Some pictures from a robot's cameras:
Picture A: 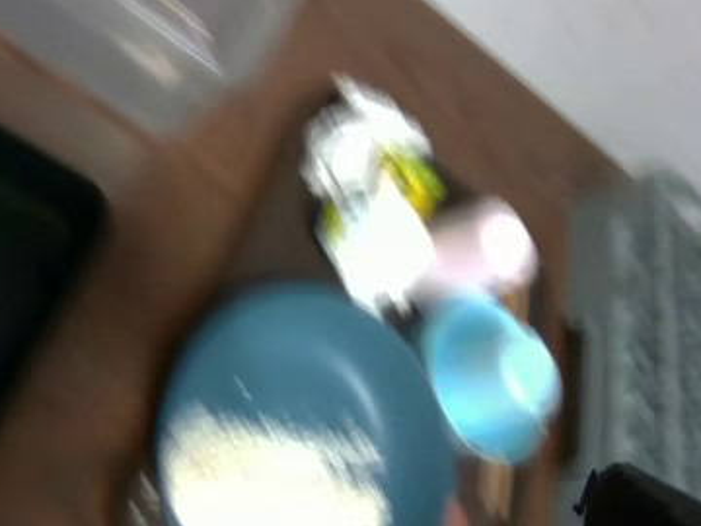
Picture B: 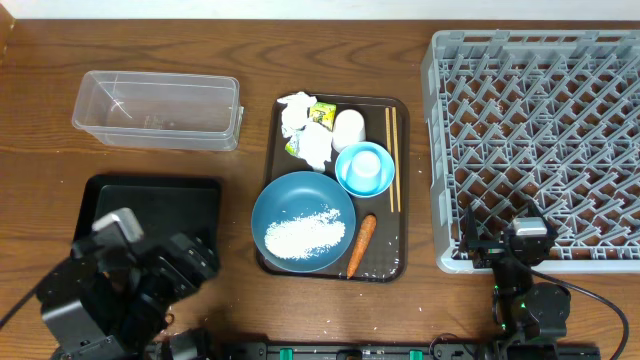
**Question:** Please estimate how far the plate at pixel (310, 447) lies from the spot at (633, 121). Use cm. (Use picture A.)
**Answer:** 57.4cm

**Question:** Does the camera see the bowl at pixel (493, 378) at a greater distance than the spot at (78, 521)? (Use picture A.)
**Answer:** yes

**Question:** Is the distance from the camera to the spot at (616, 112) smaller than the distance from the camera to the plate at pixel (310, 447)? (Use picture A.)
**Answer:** no

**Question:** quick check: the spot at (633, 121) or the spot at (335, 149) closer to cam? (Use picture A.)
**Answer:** the spot at (335, 149)

